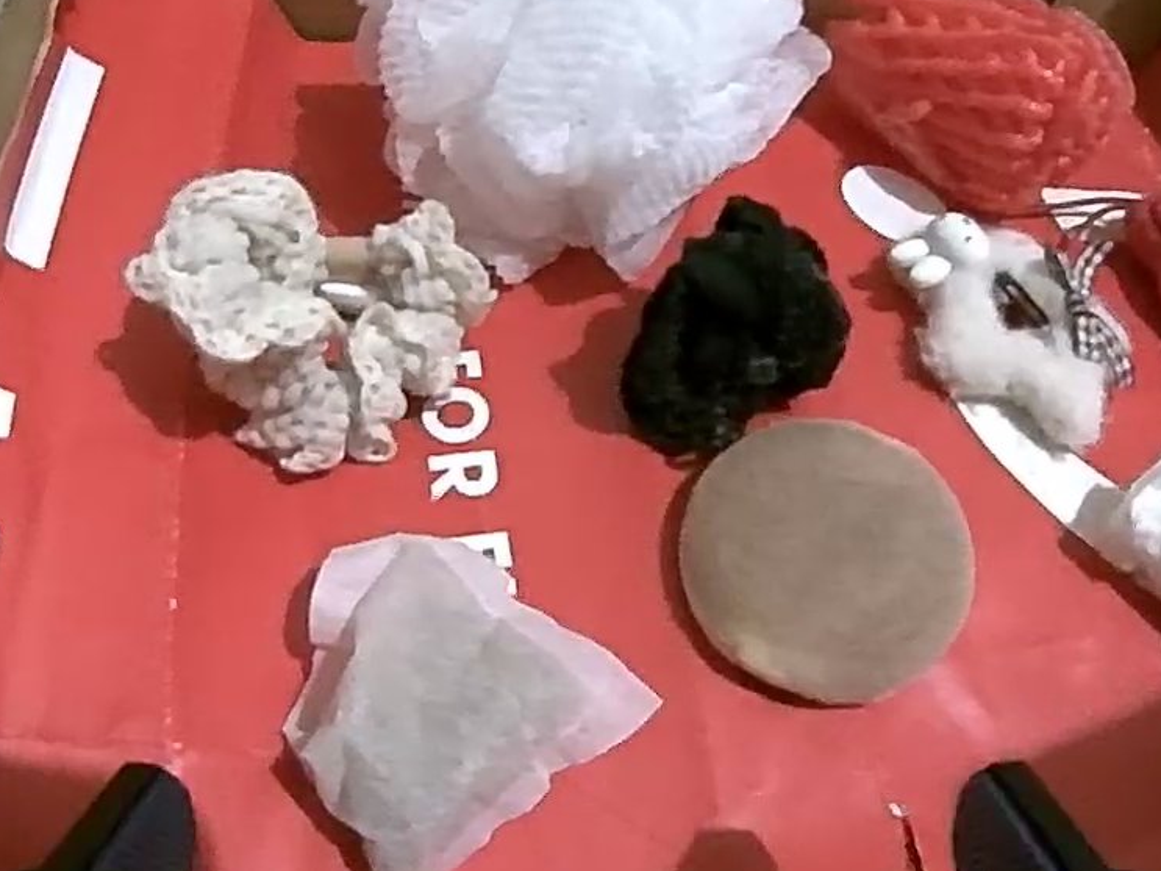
The coral pouf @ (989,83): which way does the black pompom have to move to get there, right or left?
[A] right
[B] left
A
Does the black pompom have a width above 3 centimeters?
[A] Yes
[B] No
A
In this photo, which way must the black pompom travel vertically to reach the coral pouf: up or down?
[A] down
[B] up
B
